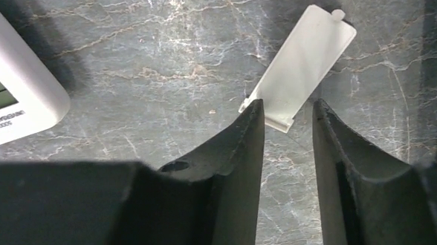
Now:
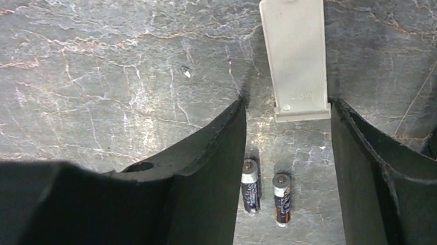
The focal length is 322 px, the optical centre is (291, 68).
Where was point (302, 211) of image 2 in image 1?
out of view
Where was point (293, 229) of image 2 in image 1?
out of view
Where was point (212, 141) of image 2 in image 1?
on the gripper
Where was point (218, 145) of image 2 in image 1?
on the gripper
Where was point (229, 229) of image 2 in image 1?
on the gripper
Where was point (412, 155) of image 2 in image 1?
on the gripper
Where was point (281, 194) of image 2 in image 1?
out of view
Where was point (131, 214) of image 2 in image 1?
on the gripper
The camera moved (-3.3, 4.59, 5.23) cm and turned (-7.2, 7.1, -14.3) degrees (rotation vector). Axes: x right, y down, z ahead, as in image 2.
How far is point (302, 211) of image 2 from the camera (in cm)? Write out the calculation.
Same point in image 1: out of view, so can't triangulate
Depth by eye ≈ 20.6 cm
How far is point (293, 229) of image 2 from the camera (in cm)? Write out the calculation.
Same point in image 1: out of view, so can't triangulate
Depth by eye ≈ 22.0 cm
